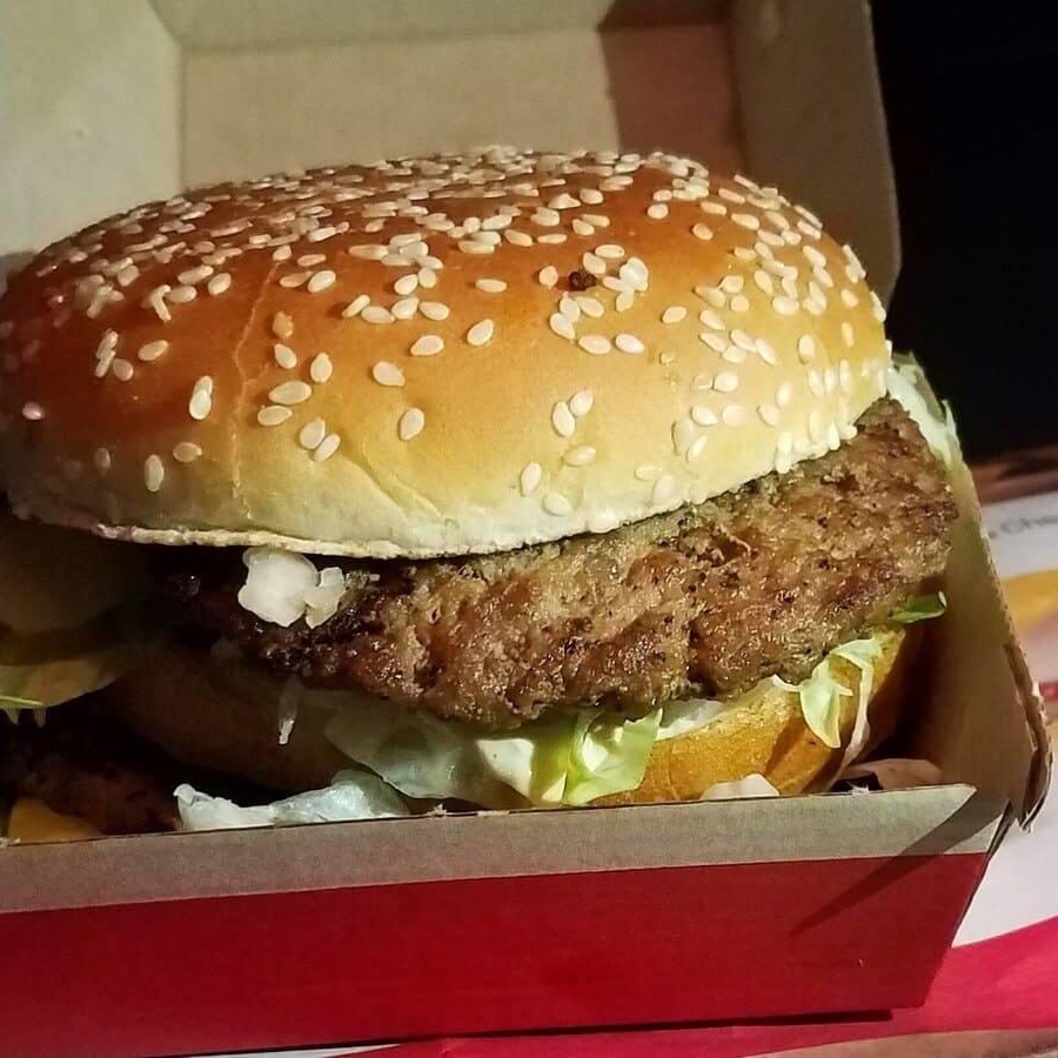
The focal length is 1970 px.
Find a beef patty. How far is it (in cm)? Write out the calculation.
Position in the image: (621, 597)
Endpoints: (187, 625), (949, 529)
Size in the image = √((949 - 187)² + (625 - 529)²) = 768 px
Actual size ≈ 8.0 cm
Distance from the camera = focal length · actual size / size in the image = 1970 · 8.0 / 768 = 20.5 cm
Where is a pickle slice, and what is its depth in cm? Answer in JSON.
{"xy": [41, 591], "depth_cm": 23.2}
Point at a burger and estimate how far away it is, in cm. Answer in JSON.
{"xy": [432, 503], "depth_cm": 19.5}
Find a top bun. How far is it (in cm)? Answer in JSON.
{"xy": [427, 353], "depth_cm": 19.6}
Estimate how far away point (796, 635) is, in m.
0.206
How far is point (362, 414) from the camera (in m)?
0.195
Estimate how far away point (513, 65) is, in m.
0.287
